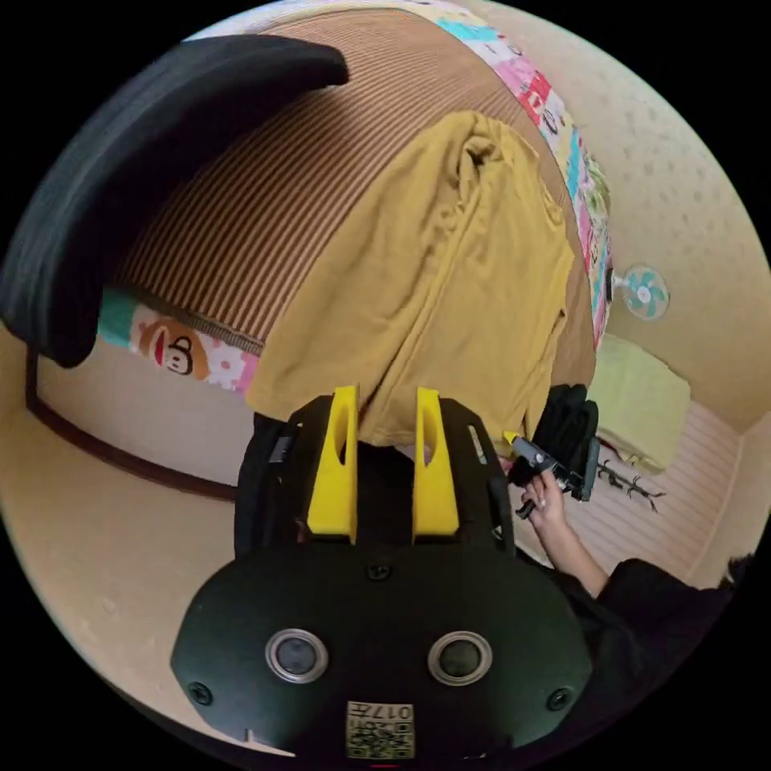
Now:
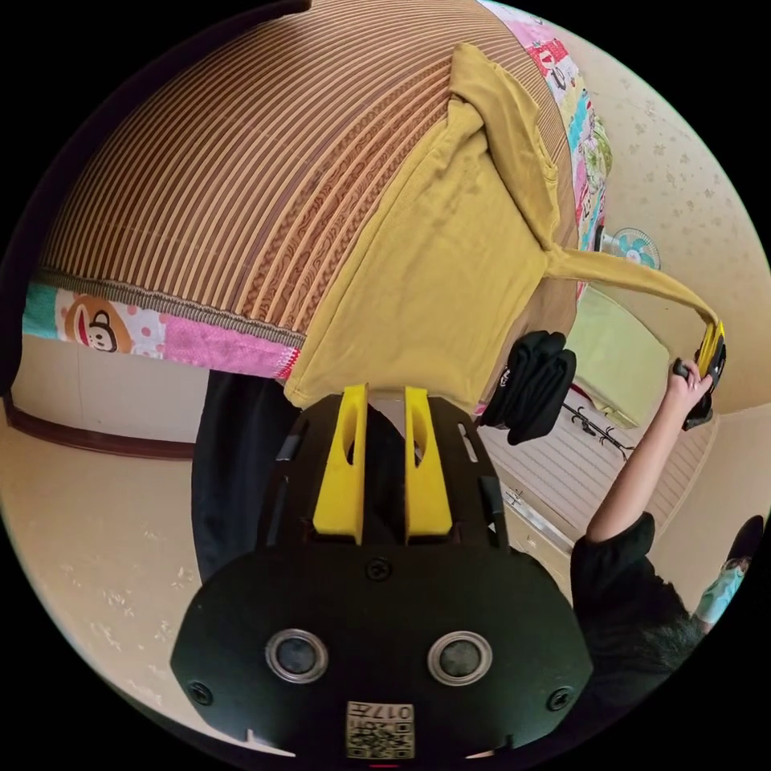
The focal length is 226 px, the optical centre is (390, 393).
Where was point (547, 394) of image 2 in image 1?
[572, 447]
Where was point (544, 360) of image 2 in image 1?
[568, 412]
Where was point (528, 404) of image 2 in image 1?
[553, 457]
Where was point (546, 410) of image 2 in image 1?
[572, 464]
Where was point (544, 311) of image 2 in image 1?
[565, 364]
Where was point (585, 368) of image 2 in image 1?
[608, 418]
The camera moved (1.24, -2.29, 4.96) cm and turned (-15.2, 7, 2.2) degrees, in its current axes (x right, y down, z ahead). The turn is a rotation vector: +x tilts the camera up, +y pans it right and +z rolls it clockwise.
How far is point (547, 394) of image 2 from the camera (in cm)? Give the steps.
In image 1: (572, 447)
Lens distortion: too large to triangulate
Estimated depth ≈ 67.9 cm
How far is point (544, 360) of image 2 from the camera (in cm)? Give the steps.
In image 1: (568, 412)
Lens distortion: too large to triangulate
Estimated depth ≈ 65.8 cm
